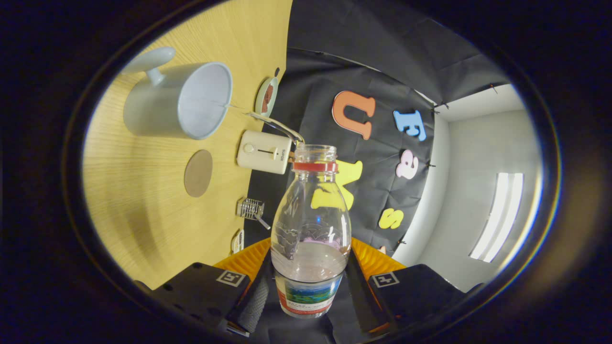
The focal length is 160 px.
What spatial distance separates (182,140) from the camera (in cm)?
15.8

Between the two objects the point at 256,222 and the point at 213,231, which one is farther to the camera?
the point at 256,222

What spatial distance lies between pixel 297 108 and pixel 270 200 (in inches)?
23.01

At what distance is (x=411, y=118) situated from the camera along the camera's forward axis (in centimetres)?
100.7

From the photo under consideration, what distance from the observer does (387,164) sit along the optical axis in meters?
1.014

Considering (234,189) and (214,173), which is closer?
(214,173)

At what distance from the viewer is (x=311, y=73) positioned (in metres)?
0.743

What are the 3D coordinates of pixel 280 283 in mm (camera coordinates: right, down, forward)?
(-23, 95, 95)

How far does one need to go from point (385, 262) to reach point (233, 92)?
0.389 m

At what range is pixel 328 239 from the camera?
0.089m

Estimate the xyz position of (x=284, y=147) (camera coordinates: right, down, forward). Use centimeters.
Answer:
(-7.4, -9.9, 43.3)

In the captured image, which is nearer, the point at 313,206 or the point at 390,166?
the point at 313,206

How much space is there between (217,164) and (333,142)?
2.237ft

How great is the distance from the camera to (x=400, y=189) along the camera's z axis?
1.099 m

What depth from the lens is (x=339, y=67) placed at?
0.762m

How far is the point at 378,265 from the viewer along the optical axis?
8.0 cm

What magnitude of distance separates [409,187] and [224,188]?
1.299 m
